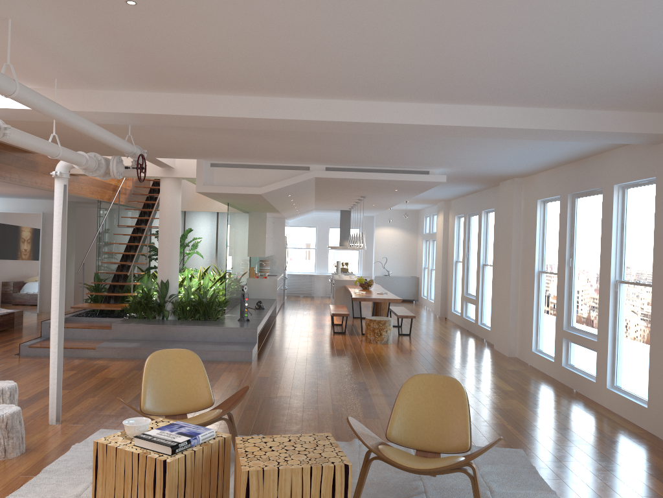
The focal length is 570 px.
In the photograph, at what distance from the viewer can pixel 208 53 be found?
143 inches

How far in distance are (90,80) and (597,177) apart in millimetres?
5210

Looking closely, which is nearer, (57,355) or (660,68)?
(660,68)

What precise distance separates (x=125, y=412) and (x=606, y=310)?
4.95 meters

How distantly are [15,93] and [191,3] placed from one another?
114 centimetres

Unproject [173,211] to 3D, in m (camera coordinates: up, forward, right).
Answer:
(0.58, 8.93, -2.46)

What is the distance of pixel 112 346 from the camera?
7.70 meters

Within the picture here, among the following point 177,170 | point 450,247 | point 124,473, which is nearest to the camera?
point 124,473

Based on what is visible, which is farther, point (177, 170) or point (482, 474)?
point (177, 170)

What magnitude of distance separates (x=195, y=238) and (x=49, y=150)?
8.16 meters

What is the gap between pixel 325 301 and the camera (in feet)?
52.9

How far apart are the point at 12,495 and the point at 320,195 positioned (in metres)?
7.87

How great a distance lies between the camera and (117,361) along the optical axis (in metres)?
7.49

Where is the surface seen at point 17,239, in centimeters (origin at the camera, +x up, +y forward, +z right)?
(19, 1190, -652)

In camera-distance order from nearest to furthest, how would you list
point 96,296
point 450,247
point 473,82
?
point 473,82 < point 96,296 < point 450,247

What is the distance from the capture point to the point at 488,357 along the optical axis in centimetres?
860

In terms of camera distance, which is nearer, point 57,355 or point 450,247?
point 57,355

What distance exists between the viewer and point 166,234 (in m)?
8.91

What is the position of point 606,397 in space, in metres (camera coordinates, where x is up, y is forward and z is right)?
(-1.56, 6.01, 2.88)

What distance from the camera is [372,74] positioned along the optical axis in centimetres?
396

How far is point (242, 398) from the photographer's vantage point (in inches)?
164

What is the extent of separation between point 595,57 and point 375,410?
3.68m

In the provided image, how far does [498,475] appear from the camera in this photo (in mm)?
4111
